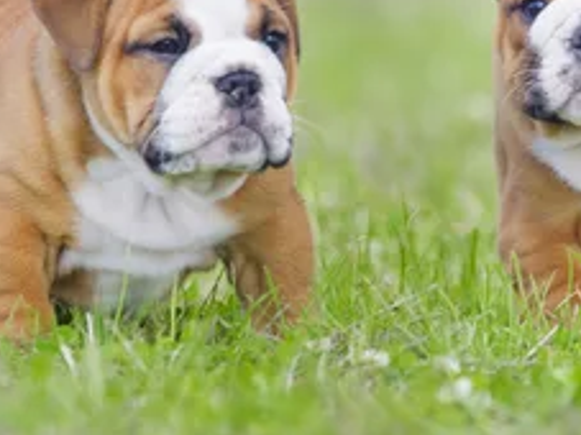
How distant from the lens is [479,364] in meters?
4.01

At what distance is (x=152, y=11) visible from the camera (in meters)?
4.31

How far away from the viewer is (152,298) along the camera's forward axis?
455 centimetres

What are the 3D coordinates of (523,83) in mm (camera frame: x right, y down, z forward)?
(429, -247, 4471)

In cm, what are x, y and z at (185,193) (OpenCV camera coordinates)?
(-19, -4, 439)

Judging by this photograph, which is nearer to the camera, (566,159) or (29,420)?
(29,420)

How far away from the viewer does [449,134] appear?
794 cm

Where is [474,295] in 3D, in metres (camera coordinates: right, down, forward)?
(0.35, 0.15, 4.58)

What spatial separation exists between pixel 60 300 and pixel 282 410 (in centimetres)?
106

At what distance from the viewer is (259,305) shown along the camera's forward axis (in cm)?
449

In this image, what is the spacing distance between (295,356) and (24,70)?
816 mm

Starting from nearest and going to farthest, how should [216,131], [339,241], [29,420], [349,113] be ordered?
[29,420] < [216,131] < [339,241] < [349,113]

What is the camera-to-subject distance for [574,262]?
179 inches

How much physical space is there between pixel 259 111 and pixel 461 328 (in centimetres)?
53

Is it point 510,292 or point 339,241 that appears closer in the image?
point 510,292

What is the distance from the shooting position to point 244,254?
4.49m

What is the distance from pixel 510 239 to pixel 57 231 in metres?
0.88

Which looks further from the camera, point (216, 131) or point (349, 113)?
point (349, 113)

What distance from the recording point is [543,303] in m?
4.47

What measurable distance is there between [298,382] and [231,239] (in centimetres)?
59

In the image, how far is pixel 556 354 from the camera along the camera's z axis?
4.06 m

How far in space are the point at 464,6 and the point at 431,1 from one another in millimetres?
549

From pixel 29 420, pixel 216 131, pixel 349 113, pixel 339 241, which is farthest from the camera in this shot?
pixel 349 113
